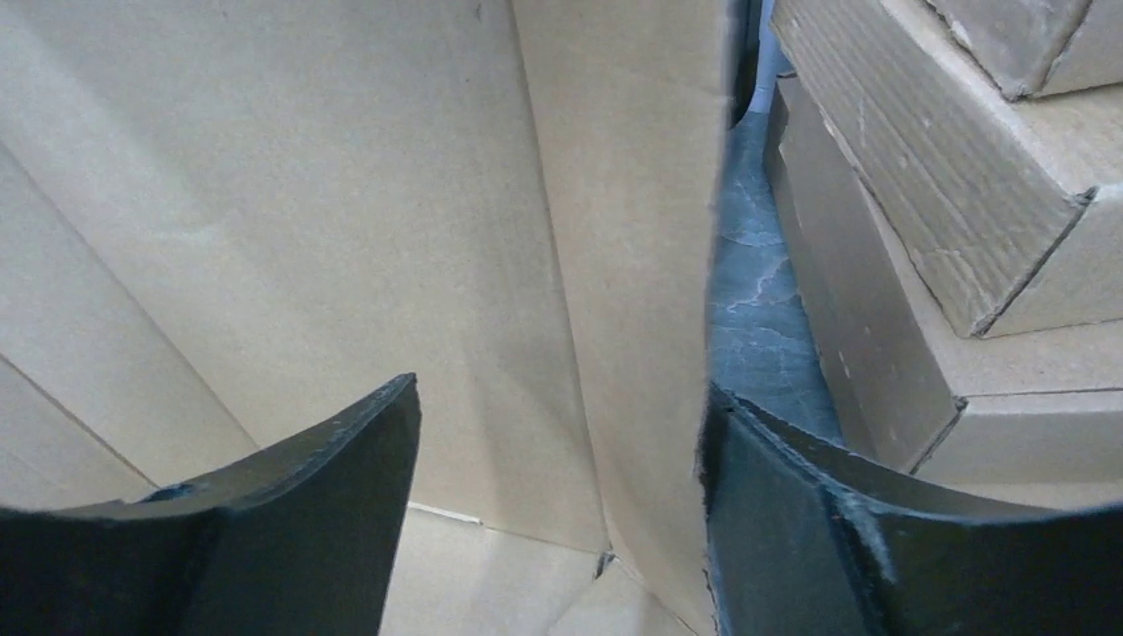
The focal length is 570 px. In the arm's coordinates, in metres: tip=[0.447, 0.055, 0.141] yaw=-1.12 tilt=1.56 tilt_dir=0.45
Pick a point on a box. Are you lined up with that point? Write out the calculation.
Box: pixel (988, 416)
Going straight down, the gripper lands at: (598, 525)
Offset right in the picture ~ 0.110 m
Offset up in the picture ~ -0.009 m (as if seen from straight overhead; perspective puts the point's pixel above the landing spot)
Picture right, in the arm's axes = (cos(yaw), sin(yaw)) = (cos(-1.12), sin(-1.12)) = (0.436, -0.900)
Picture up, in the arm's axes = (-sin(yaw), cos(yaw)) = (0.900, 0.436)
Move = offset right * picture right + offset up * picture up = 0.110 * (0.436, -0.900) + (-0.009) * (0.900, 0.436) = (0.040, -0.103) m
Target = tip + move = (0.447, 0.055) + (0.040, -0.103) = (0.487, -0.048) m
Distance to move = sqrt(0.040**2 + (-0.103)**2) = 0.110 m
Lined up (within 0.02 m)? 0.110 >= 0.02, so no
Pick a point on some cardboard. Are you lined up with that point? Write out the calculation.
Cardboard: pixel (992, 175)
Going straight down, the gripper lands at: (598, 525)
Offset right in the picture ~ 0.112 m
Offset up in the picture ~ 0.032 m
Picture right, in the arm's axes = (cos(yaw), sin(yaw)) = (cos(-1.12), sin(-1.12)) = (0.436, -0.900)
Picture up, in the arm's axes = (-sin(yaw), cos(yaw)) = (0.900, 0.436)
Move = offset right * picture right + offset up * picture up = 0.112 * (0.436, -0.900) + 0.032 * (0.900, 0.436) = (0.078, -0.087) m
Target = tip + move = (0.447, 0.055) + (0.078, -0.087) = (0.525, -0.032) m
Distance to move = sqrt(0.078**2 + (-0.087)**2) = 0.117 m
Lined up (within 0.02 m)? 0.117 >= 0.02, so no
